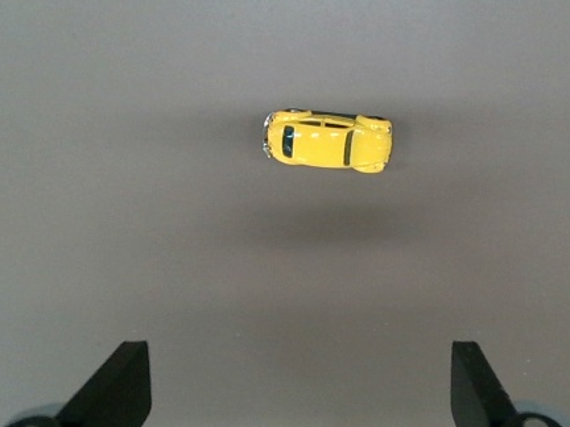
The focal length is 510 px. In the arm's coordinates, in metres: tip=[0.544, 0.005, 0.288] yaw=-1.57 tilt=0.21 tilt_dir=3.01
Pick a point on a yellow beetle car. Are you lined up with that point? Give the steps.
Yellow beetle car: pixel (300, 137)
Going straight down, the gripper lands at: (330, 140)
Error right in the picture ≈ -0.025 m
Error up in the picture ≈ 0.002 m
Picture right, in the arm's axes = (cos(yaw), sin(yaw)) = (cos(-1.57), sin(-1.57)) = (0.001, -1.000)
Picture up, in the arm's axes = (-sin(yaw), cos(yaw)) = (1.000, 0.001)
Move = error right × picture right + error up × picture up = -0.025 × (0.001, -1.000) + 0.002 × (1.000, 0.001) = (0.002, 0.025) m
Target = tip + move = (0.544, 0.005) + (0.002, 0.025) = (0.546, 0.030) m
Length of the move = √(0.002² + 0.025²) = 0.025 m
Lined up (within 0.02 m)? 0.025 ≥ 0.02, so no
